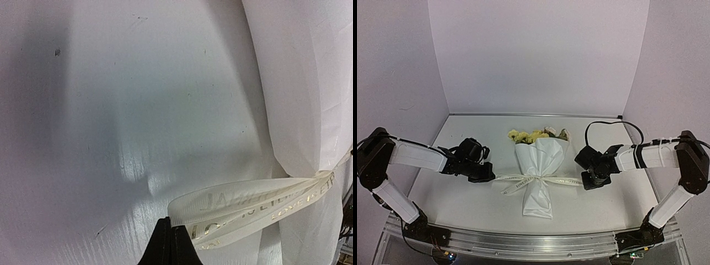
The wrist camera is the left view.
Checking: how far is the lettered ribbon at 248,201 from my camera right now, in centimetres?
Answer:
approx. 10.5 cm
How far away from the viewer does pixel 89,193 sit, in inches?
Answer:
approx. 4.1 in
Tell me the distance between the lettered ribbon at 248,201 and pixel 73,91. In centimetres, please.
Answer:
approx. 12.7 cm
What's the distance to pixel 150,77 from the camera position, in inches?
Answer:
approx. 4.8 in
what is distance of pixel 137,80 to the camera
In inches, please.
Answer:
approx. 4.7 in
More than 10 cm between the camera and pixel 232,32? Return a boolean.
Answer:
true
